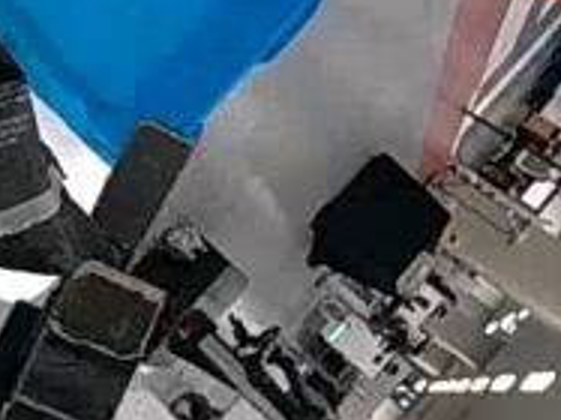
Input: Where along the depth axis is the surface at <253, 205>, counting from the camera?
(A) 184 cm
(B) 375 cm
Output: (B)
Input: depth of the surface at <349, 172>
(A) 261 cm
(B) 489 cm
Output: (B)
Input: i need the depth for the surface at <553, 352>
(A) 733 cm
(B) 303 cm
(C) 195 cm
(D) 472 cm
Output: (A)
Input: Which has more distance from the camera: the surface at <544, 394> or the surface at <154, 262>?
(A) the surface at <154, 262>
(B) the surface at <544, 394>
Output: (B)
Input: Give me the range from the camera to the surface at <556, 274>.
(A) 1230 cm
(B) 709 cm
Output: (B)
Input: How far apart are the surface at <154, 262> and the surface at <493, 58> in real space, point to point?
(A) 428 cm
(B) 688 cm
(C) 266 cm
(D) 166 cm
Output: (A)
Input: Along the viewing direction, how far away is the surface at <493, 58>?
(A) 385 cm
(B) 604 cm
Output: (B)
